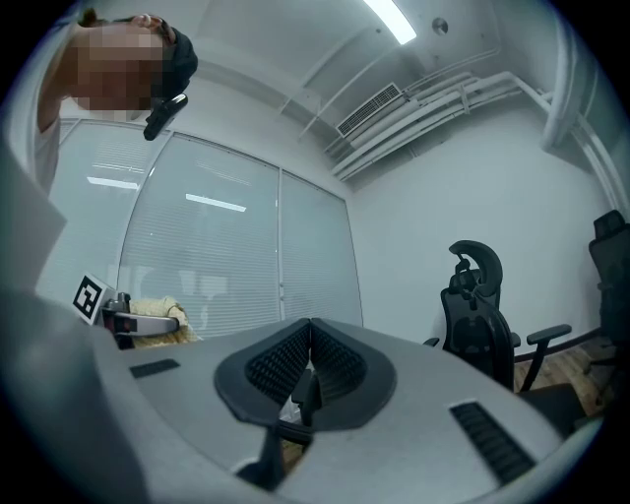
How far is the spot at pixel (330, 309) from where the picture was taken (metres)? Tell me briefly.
The spot at pixel (330, 309) sits about 1.41 metres away.
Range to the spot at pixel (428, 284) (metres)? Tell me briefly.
Roughly 1.39 metres.
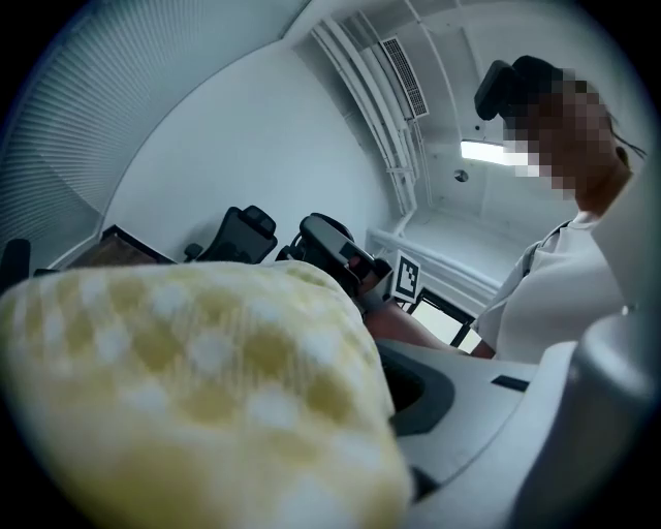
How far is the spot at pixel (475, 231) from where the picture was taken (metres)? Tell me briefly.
The spot at pixel (475, 231) sits about 1.90 metres away.
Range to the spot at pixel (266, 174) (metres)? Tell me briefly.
Roughly 1.42 metres.
